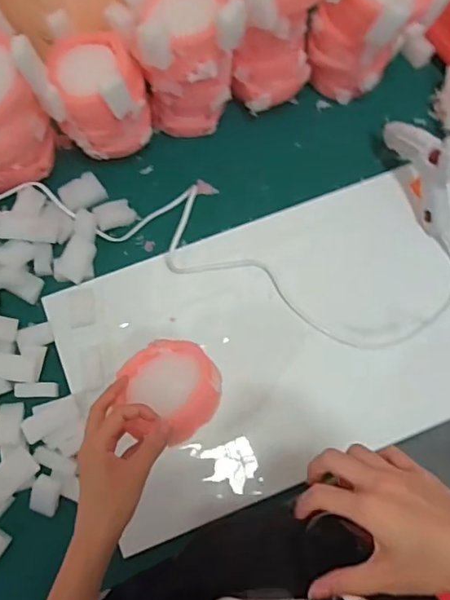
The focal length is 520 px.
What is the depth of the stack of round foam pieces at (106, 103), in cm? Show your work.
Opposite edges: (85, 33), (115, 159)
Actual size: about 15.5 cm
Apparent size = sqrt((115 - 85)^2 + (159 - 33)^2) = 130 px
Depth = focal length * actual size / apparent size = 520 * 15.5 / 130 = 62.0 cm
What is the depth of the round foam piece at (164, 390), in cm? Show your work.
Opposite edges: (138, 351), (208, 421)
Actual size: about 9.2 cm
Apparent size = sqrt((208 - 138)^2 + (421 - 351)^2) = 99 px
Depth = focal length * actual size / apparent size = 520 * 9.2 / 99 = 48.3 cm
